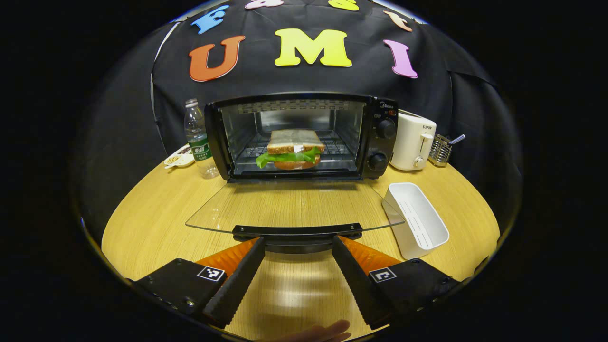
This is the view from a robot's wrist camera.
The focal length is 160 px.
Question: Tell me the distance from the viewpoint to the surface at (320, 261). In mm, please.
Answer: approx. 160 millimetres

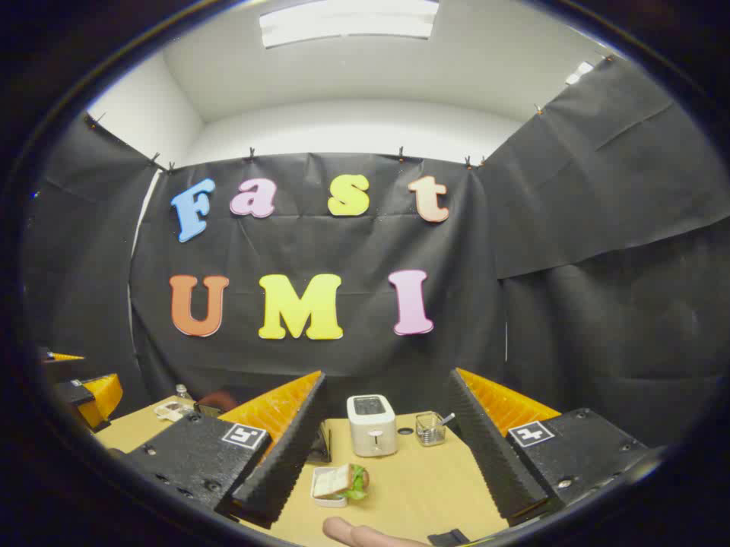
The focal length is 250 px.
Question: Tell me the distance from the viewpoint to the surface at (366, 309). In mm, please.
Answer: approx. 975 millimetres

